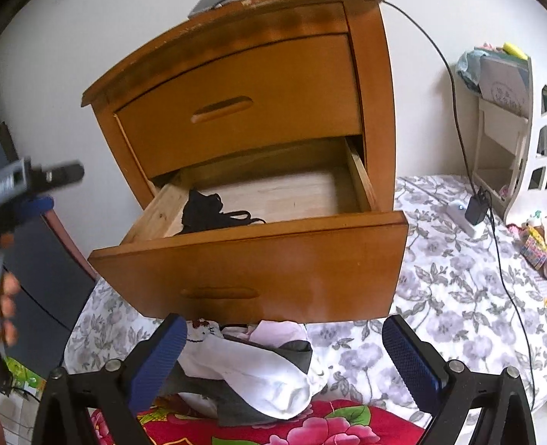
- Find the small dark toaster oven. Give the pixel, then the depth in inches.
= Not in frame.
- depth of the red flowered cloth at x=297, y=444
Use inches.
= 5.3
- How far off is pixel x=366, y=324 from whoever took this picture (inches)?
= 13.8
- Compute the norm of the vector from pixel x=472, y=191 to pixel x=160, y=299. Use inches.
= 32.5
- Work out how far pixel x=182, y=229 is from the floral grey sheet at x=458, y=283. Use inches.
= 21.4
